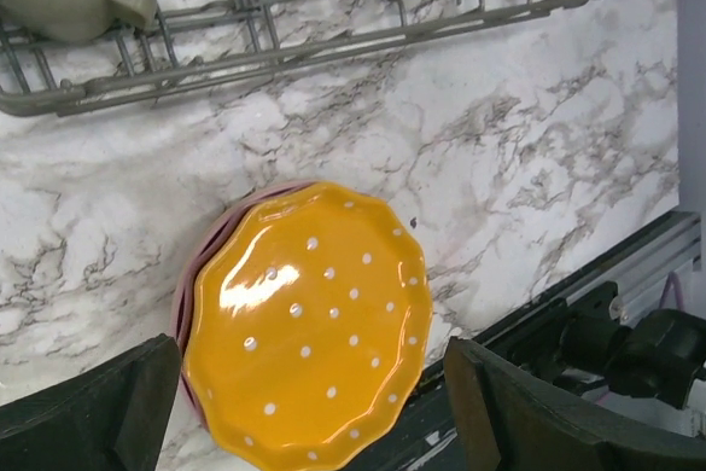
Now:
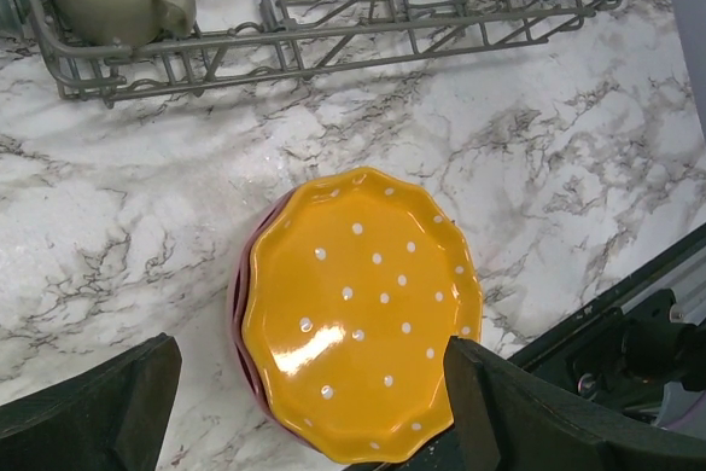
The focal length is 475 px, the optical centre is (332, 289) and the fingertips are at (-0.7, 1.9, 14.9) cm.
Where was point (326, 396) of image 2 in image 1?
[268, 413]
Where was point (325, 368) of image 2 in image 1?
[268, 386]
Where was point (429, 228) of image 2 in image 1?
[386, 240]
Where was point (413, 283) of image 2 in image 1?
[365, 295]
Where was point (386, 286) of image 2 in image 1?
[337, 301]
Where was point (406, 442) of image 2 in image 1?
[343, 451]
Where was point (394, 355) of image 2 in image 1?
[339, 367]
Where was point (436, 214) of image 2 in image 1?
[396, 227]
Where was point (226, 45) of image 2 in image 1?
[188, 27]
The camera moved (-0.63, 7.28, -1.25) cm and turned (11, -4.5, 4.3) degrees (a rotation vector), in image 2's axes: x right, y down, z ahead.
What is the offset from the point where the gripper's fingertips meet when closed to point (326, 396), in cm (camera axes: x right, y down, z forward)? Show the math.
Match in image 1: (268, 413)
Lens distortion: small
Without the rotation = (268, 413) rotated by (-11, 4.5, -4.3) degrees = (316, 519)
Disparity in y = 519 − 396 = 123 px
Pixels from centre = 519 − 289 = 230 px
Depth = (focal length × move down − pixels from centre × move ahead) ÷ disparity = (475 × 7.28 − 230 × (-1.25)) ÷ 123 = (3458 − (-287.5)) ÷ 123 = 3745.5 ÷ 123 = 30.5 cm
Right of the camera = (x − centre x) × depth ÷ focal length = (326 − 332) × 30.5 ÷ 475 = -0.4 cm
Down from the camera = (y − centre y) × depth ÷ focal length = (396 − 289) × 30.5 ÷ 475 = 6.9 cm
From the fingertips = (right, down, depth) − fingertips = (-0.4, 6.9, 30.5) − (-0.7, 1.9, 14.9) = (0.3, 5.0, 15.6) cm
Between the fingers? no
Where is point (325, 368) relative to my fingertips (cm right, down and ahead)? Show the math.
Match in image 1: (268, 386)
Lens distortion: small
Without the rotation = (268, 386) rotated by (-11, 4.5, -4.3) degrees = (314, 489)
Disparity in y = 489 − 368 = 121 px
Pixels from centre = 489 − 289 = 200 px
Depth = (focal length × move down − pixels from centre × move ahead) ÷ disparity = (475 × 7.28 − 200 × (-1.25)) ÷ 121 = (3458 − (-250)) ÷ 121 = 3708 ÷ 121 = 30.6 cm
Right of the camera = (x − centre x) × depth ÷ focal length = (325 − 332) × 30.6 ÷ 475 = -0.5 cm
Down from the camera = (y − centre y) × depth ÷ focal length = (368 − 289) × 30.6 ÷ 475 = 5.1 cm
From the fingertips = (right, down, depth) − fingertips = (-0.5, 5.1, 30.6) − (-0.7, 1.9, 14.9) = (0.2, 3.2, 15.7) cm
Between the fingers? no
